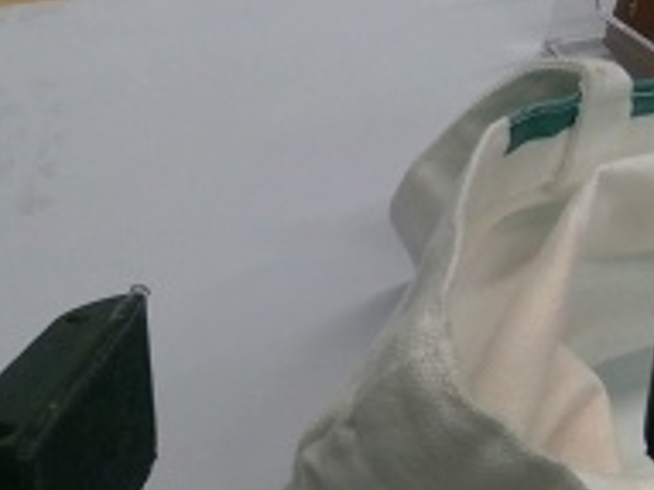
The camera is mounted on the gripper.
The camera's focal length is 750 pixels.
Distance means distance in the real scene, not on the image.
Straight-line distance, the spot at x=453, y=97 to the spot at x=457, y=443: 272 millimetres.
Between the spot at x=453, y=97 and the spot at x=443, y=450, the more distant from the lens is the spot at x=453, y=97.
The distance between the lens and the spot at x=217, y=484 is 199 millimetres.
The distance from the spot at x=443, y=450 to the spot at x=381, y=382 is 17 millimetres.
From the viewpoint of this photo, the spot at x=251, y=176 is 305 millimetres away.
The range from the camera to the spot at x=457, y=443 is 110 millimetres.
